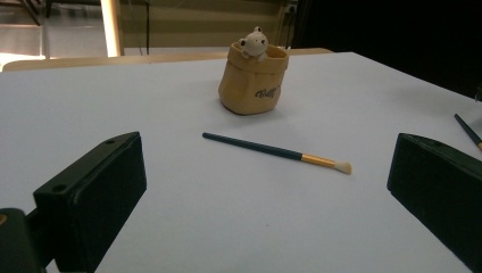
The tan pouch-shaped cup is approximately 74 millimeters in width.
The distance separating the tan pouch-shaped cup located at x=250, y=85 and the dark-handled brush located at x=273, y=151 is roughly 88 millimeters.
